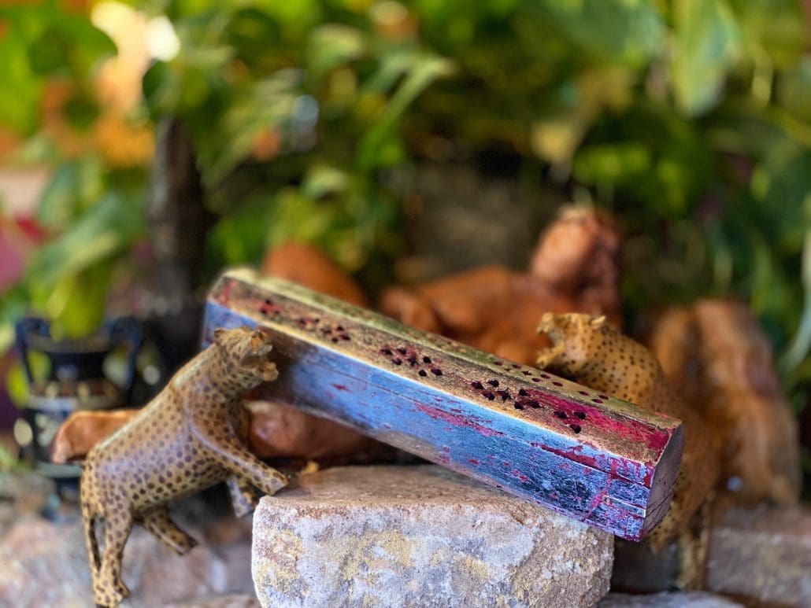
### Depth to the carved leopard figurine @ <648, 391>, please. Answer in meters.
0.524 m

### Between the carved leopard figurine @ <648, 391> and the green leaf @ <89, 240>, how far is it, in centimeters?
40.8 cm

